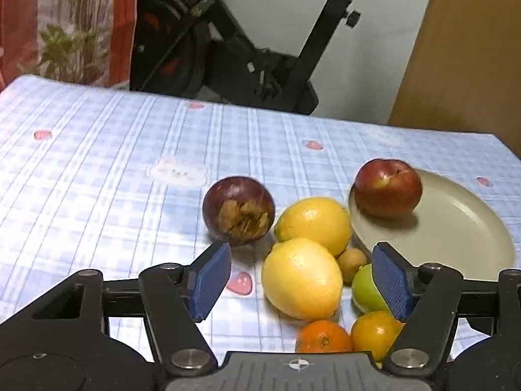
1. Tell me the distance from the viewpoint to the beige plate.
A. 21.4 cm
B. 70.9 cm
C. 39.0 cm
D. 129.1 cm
C. 39.0 cm
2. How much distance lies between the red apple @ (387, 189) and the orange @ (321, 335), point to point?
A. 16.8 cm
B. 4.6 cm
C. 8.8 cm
A. 16.8 cm
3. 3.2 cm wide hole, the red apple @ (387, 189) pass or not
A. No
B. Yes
A. No
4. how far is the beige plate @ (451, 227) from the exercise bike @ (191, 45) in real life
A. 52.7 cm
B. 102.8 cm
B. 102.8 cm
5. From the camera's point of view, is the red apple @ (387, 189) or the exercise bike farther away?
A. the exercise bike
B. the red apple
A. the exercise bike
